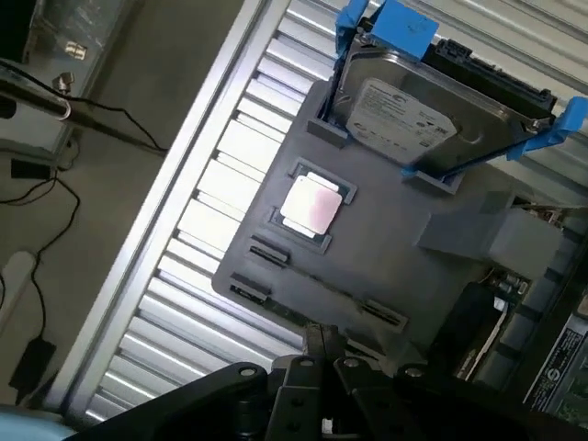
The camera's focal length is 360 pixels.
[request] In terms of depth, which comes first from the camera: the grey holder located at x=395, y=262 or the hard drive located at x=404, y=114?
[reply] The hard drive.
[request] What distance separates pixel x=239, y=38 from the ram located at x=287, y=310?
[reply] 24.4 centimetres.
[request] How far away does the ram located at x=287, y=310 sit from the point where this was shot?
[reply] 31.2 centimetres.
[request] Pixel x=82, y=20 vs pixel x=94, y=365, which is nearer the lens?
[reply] Pixel x=94, y=365.
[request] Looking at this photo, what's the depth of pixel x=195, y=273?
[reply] 32.6 centimetres.
